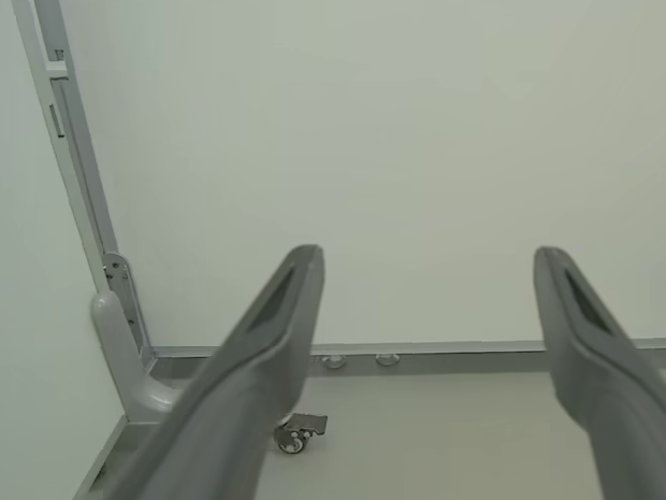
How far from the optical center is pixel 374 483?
0.679 meters

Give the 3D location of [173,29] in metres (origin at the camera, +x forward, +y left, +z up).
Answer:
(0.612, 0.177, 0.247)

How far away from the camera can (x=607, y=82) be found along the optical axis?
0.590 m

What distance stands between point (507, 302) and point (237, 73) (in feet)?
1.560

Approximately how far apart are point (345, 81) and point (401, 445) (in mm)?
486

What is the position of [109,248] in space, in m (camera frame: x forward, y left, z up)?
(0.746, 0.293, 0.002)

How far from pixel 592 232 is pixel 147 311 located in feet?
2.094

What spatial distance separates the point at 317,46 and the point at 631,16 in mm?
364

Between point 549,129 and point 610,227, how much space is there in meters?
0.172

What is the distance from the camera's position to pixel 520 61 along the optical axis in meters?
0.590

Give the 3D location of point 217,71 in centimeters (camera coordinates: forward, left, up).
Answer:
(63.0, 13.1, 20.7)

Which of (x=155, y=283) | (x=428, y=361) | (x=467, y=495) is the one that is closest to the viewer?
(x=467, y=495)

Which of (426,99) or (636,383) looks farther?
(426,99)

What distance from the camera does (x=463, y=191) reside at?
2.204ft

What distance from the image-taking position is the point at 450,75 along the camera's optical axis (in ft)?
1.987

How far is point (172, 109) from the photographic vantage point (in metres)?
0.656

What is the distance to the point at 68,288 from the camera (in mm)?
593

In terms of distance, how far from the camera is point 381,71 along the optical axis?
0.612 m

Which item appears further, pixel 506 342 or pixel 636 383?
pixel 506 342

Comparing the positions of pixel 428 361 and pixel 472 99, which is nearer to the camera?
pixel 472 99

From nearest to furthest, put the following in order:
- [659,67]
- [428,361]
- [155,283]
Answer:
1. [659,67]
2. [155,283]
3. [428,361]

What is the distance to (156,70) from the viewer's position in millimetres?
635

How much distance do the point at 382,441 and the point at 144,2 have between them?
619 millimetres
